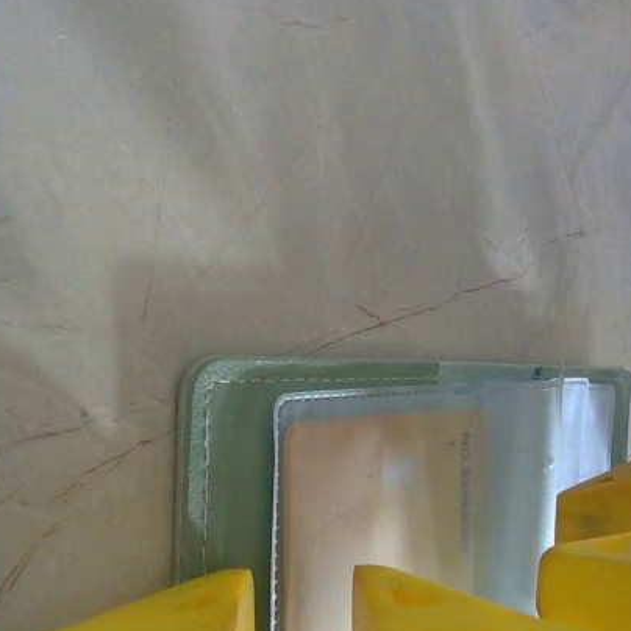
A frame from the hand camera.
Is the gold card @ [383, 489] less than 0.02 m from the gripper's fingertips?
No.
